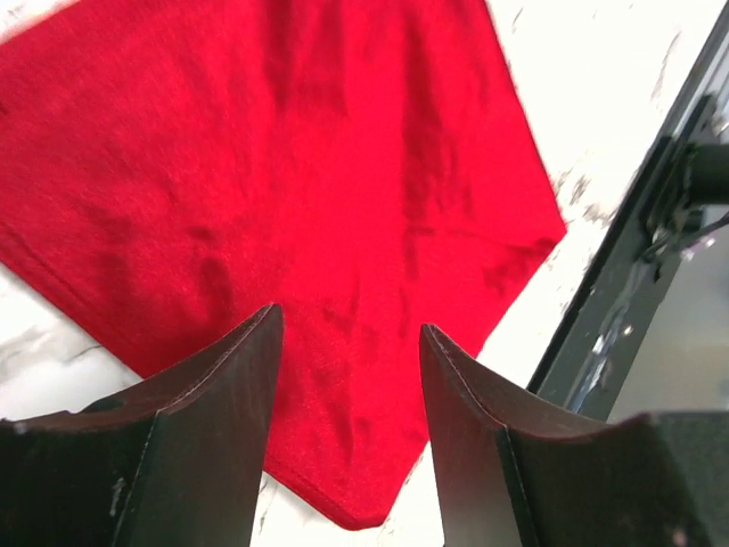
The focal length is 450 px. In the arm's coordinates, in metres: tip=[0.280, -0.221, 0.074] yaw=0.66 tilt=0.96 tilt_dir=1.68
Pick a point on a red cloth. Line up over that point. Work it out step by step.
Red cloth: at (213, 160)
Spot straight below the gripper: (275, 312)
Error right in the picture ≈ -0.025 m
Error up in the picture ≈ 0.062 m
Picture right, in the arm's axes = (cos(yaw), sin(yaw)) = (cos(0.66), sin(0.66)) = (0.790, 0.613)
Picture up, in the arm's axes = (-sin(yaw), cos(yaw)) = (-0.613, 0.790)
Move = error right * picture right + error up * picture up = -0.025 * (0.790, 0.613) + 0.062 * (-0.613, 0.790) = (-0.058, 0.034) m
New position = tip + move = (0.280, -0.221) + (-0.058, 0.034) = (0.222, -0.187) m
Length of the move = sqrt((-0.058)^2 + 0.034^2) = 0.067 m
Lined up to begin with (within 0.02 m)? 0.067 >= 0.02, so no
